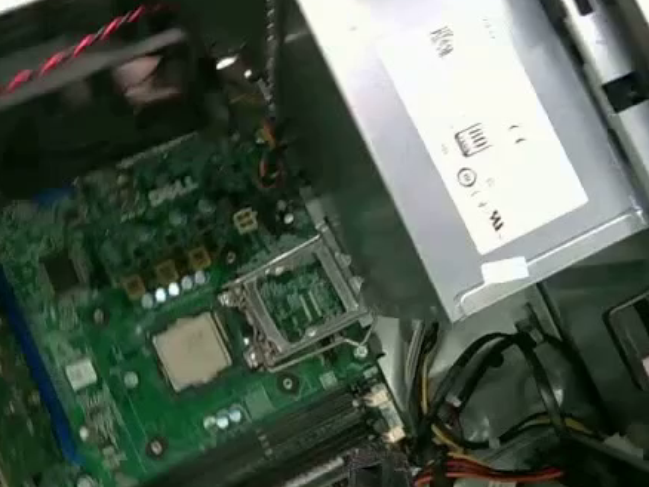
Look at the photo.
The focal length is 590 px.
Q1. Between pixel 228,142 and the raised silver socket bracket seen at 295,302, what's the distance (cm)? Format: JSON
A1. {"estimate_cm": 9.6}

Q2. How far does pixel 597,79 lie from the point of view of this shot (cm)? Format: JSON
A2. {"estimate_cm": 17.6}

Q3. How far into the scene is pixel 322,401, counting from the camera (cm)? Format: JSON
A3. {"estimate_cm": 31.7}

